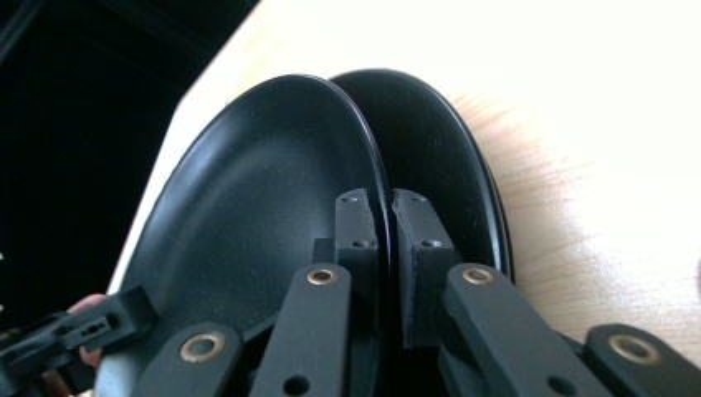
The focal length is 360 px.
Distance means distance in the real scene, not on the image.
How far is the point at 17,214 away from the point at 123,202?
29.4cm

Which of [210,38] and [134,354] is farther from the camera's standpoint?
[210,38]

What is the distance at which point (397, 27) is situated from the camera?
0.223 metres

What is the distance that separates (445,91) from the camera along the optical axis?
0.562 feet

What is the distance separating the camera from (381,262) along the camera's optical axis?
0.292ft

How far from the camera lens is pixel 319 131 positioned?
0.549 feet

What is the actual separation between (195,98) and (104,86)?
0.927 meters

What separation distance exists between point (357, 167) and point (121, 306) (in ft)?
0.531

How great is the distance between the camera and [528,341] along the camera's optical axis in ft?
0.172

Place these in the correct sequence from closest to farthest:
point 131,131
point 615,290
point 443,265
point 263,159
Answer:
1. point 443,265
2. point 615,290
3. point 263,159
4. point 131,131

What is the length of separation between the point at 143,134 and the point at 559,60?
60.98 inches

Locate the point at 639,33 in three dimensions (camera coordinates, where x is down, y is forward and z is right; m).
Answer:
(-0.053, 0.115, 0.093)

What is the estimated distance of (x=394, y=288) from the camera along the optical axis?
86 mm

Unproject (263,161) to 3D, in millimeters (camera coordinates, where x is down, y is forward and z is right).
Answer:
(-21, 204, -49)

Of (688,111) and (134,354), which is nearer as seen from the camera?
(688,111)

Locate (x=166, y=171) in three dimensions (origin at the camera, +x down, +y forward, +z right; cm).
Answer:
(-4.5, 59.4, -30.5)

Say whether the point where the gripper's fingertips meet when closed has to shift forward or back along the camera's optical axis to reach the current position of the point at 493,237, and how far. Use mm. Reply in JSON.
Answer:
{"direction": "back", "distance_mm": 26}

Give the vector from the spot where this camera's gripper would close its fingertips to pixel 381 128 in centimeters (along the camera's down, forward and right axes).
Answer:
(-3.3, 2.2, 0.3)

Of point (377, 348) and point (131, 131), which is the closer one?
point (377, 348)

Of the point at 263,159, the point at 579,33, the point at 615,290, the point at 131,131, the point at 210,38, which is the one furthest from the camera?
the point at 210,38

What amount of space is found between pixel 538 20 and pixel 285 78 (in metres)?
0.116

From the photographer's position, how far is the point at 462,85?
165 mm

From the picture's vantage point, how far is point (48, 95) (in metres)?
1.184

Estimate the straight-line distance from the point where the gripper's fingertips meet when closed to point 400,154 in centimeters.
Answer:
2.3

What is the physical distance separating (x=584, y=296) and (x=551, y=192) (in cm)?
3.4

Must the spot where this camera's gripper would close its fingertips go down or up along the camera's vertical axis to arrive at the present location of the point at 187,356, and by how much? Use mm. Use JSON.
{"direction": "down", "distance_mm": 17}

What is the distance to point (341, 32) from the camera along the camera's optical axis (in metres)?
0.283
